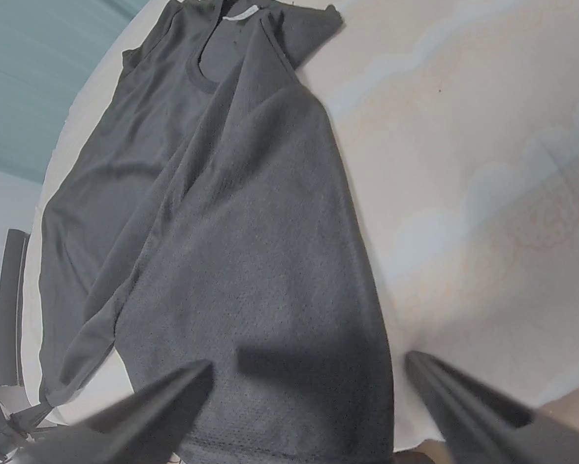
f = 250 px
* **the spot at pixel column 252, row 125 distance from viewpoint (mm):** 116
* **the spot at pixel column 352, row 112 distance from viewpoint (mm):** 108
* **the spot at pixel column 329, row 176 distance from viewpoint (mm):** 102
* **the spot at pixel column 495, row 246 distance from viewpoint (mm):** 68
